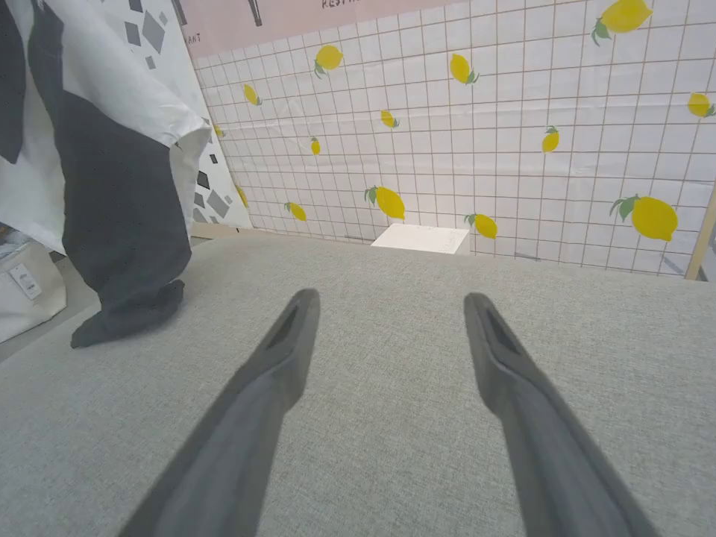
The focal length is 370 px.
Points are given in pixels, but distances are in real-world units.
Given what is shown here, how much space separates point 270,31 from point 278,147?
29.3 cm

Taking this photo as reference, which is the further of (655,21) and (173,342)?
(655,21)

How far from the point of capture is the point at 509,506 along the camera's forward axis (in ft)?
0.565

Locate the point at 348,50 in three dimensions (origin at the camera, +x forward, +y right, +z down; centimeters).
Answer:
(82.8, -2.1, -49.3)

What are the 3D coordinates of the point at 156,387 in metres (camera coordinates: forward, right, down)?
(0.296, -0.158, 0.094)

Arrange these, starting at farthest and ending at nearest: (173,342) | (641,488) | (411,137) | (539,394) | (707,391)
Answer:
(411,137) → (173,342) → (707,391) → (641,488) → (539,394)

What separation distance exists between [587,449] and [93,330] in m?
0.422

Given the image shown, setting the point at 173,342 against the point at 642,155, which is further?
the point at 642,155

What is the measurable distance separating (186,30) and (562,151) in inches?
40.60

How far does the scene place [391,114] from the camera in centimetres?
85.5

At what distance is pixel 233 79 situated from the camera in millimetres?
1035

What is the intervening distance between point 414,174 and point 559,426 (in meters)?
0.887

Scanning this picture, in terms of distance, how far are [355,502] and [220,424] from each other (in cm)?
15.7

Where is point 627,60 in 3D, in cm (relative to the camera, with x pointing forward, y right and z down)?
(58.4, 45.6, -35.2)

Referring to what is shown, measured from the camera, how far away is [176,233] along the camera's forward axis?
1.229 ft

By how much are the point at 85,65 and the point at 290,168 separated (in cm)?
81.3

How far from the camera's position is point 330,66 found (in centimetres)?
87.2

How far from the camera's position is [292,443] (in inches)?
8.96

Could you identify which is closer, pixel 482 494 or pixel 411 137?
pixel 482 494

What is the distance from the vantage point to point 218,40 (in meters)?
0.993

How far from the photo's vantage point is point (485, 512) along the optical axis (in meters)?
0.172

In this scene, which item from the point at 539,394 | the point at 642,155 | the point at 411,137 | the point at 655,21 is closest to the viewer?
the point at 539,394

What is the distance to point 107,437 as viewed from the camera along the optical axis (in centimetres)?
26.4
